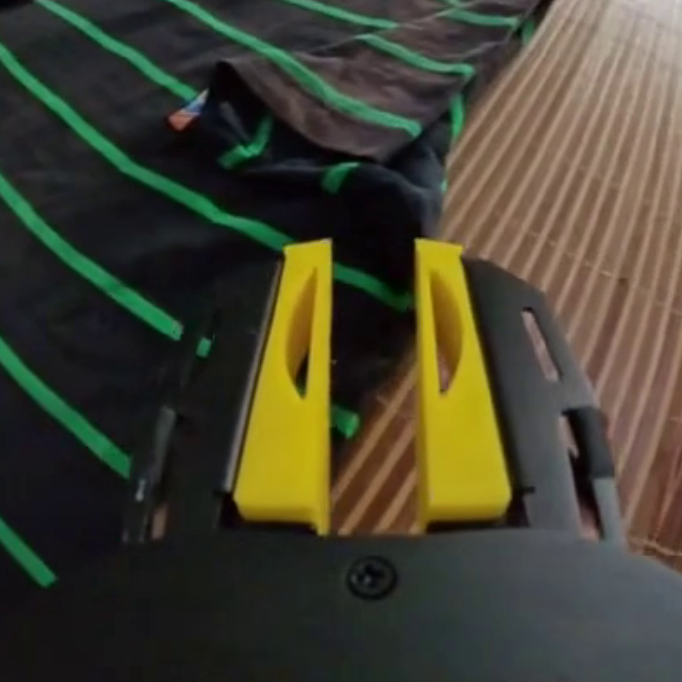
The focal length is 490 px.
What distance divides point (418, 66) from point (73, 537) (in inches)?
15.22

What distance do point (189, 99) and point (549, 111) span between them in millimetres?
299

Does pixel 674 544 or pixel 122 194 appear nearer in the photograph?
pixel 674 544

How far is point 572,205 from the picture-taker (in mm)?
308

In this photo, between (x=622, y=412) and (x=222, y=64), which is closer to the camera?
(x=622, y=412)

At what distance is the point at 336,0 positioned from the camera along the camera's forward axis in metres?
0.394

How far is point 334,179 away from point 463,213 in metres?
0.088

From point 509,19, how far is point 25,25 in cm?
49.9

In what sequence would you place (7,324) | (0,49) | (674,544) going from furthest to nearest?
(0,49), (7,324), (674,544)

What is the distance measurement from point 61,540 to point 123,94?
332 mm

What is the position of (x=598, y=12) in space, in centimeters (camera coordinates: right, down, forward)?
(28.1, -33.4, 39.3)

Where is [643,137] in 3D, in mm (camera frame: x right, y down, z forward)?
(251, -153, 329)

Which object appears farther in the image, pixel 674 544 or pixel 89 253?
pixel 89 253

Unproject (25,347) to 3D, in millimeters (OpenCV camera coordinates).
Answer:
(-195, 16, 274)

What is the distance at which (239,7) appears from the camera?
1.278ft

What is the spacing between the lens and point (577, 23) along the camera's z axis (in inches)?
15.23

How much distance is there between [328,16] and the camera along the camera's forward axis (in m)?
0.385

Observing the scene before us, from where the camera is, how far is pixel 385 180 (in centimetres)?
27.5

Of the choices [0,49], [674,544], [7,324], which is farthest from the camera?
[0,49]

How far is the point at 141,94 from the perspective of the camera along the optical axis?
351mm

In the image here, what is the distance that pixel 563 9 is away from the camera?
15.57 inches

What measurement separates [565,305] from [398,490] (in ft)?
0.479

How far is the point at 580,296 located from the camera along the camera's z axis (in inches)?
11.12
